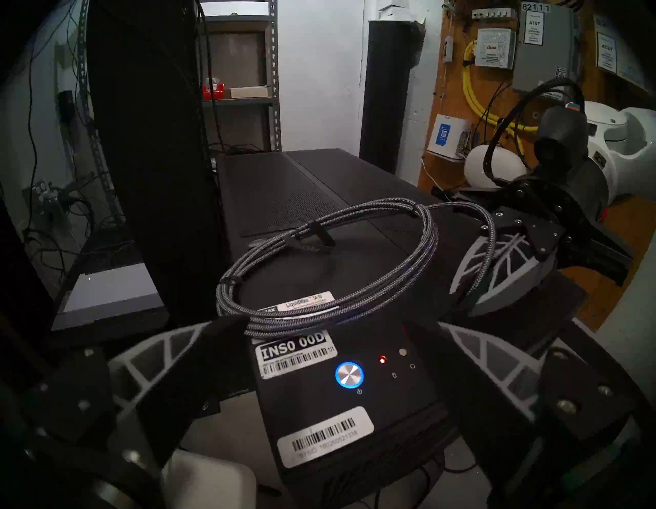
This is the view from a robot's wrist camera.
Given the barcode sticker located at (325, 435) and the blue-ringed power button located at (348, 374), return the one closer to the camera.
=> the barcode sticker
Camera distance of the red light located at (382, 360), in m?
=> 0.161 m
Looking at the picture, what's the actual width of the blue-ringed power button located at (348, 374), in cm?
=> 1.7 cm
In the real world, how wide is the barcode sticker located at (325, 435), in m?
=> 0.016 m
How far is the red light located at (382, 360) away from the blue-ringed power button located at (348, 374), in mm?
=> 26 mm
